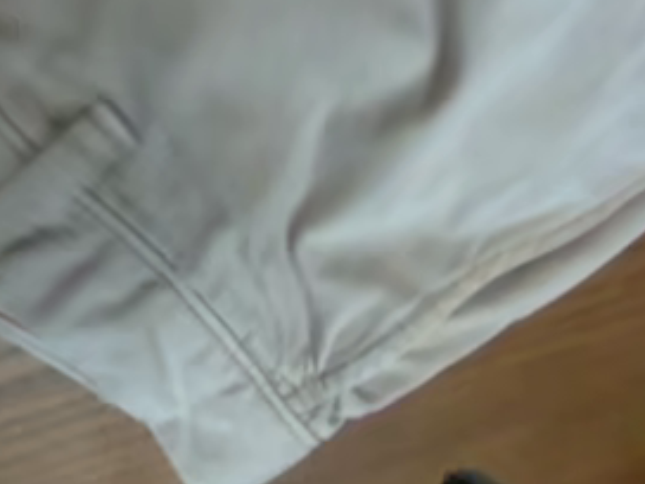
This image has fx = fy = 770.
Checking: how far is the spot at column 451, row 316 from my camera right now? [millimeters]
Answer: Approximately 255 millimetres.
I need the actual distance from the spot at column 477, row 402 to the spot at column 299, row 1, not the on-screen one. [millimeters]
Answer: Straight line: 166 millimetres.
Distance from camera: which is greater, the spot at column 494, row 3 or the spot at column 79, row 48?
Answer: The spot at column 494, row 3, by depth.
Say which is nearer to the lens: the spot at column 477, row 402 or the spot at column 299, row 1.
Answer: It looks like the spot at column 299, row 1 is nearer.
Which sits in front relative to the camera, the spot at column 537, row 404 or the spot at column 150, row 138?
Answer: Looks like the spot at column 150, row 138.
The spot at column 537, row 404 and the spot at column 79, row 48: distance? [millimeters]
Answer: roughly 213 millimetres
